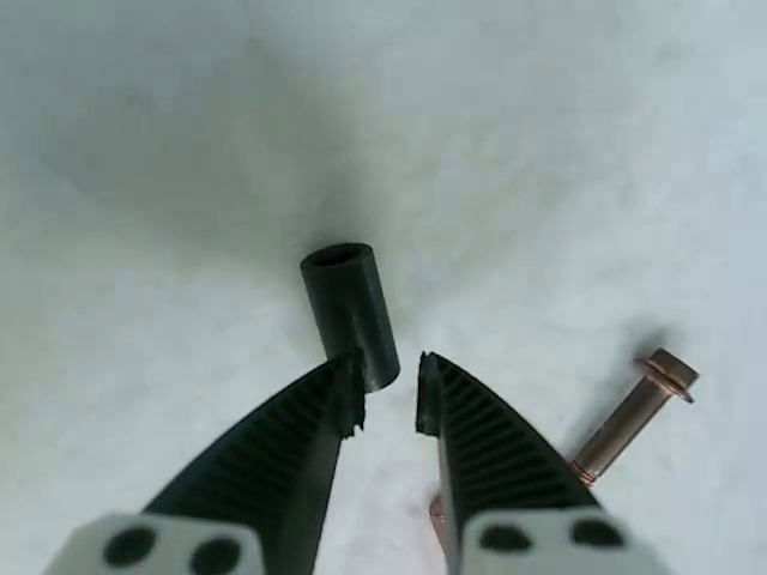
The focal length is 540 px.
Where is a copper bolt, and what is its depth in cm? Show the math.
Location: (629, 413)
Opposite edges: (573, 456), (685, 364)
Span in pixels = √((685 − 573)² + (456 − 364)²) = 145 px
Real span ≈ 4.9 cm
Depth = focal length × real span / span in pixels = 540 × 4.9 / 145 = 18.2 cm
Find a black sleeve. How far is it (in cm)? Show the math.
Location: (350, 306)
Opposite edges: (332, 246), (375, 391)
Span in pixels = √((375 − 332)² + (391 − 246)²) = 151 px
Real span ≈ 3.8 cm
Depth = focal length × real span / span in pixels = 540 × 3.8 / 151 = 13.6 cm
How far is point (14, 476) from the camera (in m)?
0.124
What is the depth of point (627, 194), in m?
0.169
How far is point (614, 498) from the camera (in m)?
0.205
